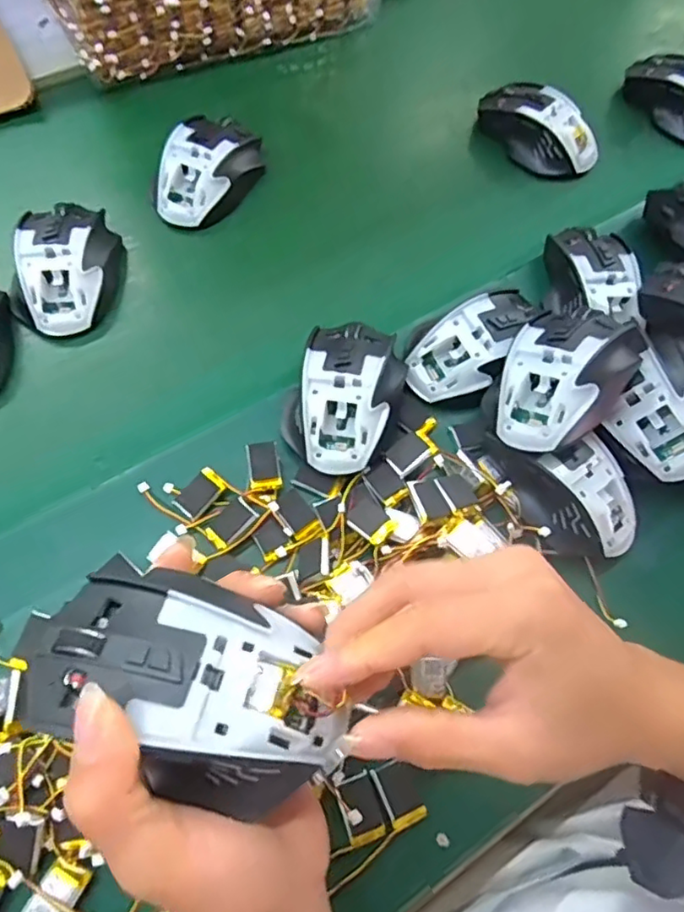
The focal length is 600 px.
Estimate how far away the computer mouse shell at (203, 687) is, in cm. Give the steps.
Edges: (31, 615), (335, 768)
Real size ~ 12.3 cm
Size in the image = sqrt((335 - 31)**2 + (768 - 615)**2) = 340 px
Distance from the camera = focal length * real size / size in the image = 600 * 12.3 / 340 = 21.7 cm
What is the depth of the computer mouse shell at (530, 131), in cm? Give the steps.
Edges: (478, 130), (592, 130)
Real size ~ 10.5 cm
Size in the image = 592 - 478 = 114 px
Distance from the camera = focal length * real size / size in the image = 600 * 10.5 / 114 = 55.3 cm
